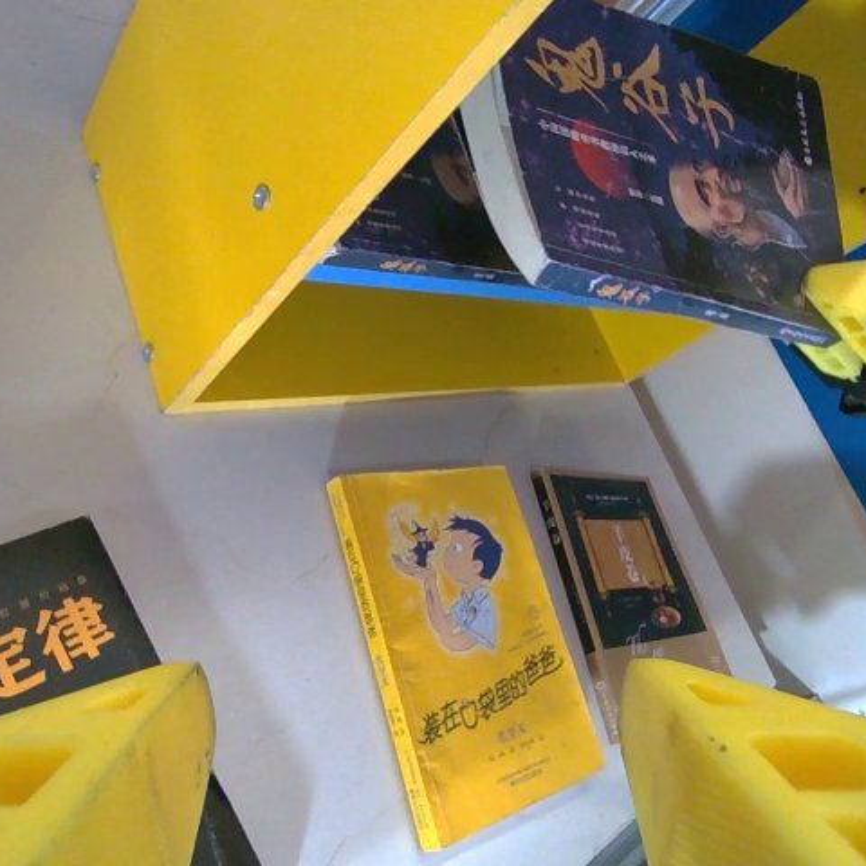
Is it false or true that the dark book seen at 654,172 lies on the side of the yellow book seen at 489,720 opposite the right?
1) true
2) false
=> 2
If the dark book seen at 654,172 were pulled directly toward the yellow book seen at 489,720, would it move to the left or right in the image?
1) right
2) left
=> 2
